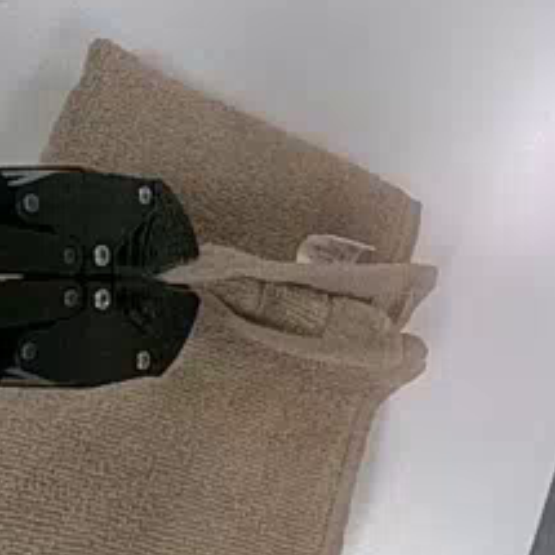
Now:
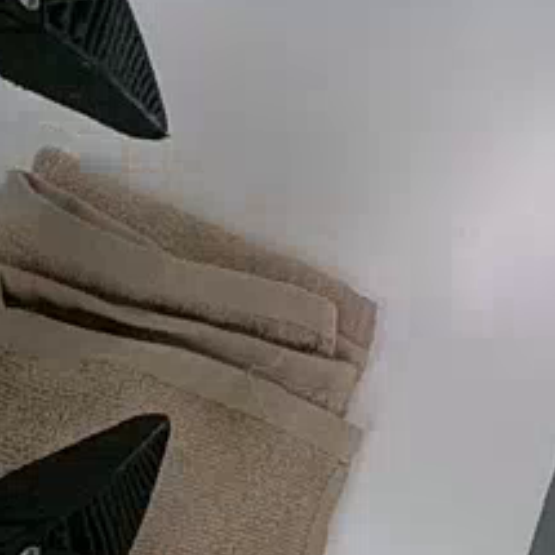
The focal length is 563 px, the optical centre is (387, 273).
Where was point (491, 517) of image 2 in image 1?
[537, 374]
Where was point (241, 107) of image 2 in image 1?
out of view
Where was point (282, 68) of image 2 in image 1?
out of view
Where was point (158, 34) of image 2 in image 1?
out of view
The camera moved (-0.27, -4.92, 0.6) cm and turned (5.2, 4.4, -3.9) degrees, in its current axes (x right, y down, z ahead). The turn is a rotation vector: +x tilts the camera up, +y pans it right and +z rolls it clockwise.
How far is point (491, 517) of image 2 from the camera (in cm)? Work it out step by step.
Same point in image 1: (537, 374)
Lens distortion: small
With the camera's turn undone = (537, 374) rotated by (-5.2, -4.4, 3.9) degrees = (485, 434)
Shift in y = 434 - 517 = -83 px
Pixels from centre = 434 - 273 = 161 px
Depth = (focal length * move down - pixels from centre * move ahead) / shift = (563 * (-4.92) - 161 * 0.6) / (-83) = (-2769.96 - 96.6) / (-83) = -2866.56 / (-83) = 34.5 cm
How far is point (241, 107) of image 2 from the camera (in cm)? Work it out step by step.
Same point in image 1: out of view, so can't triangulate
Estimated depth ≈ 28.5 cm
